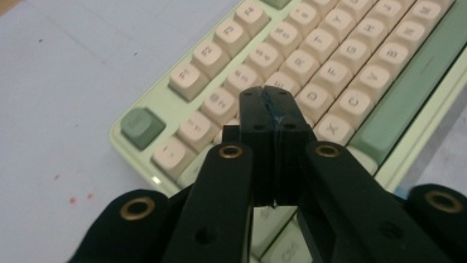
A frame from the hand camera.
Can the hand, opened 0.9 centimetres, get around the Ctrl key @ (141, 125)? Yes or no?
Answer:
No
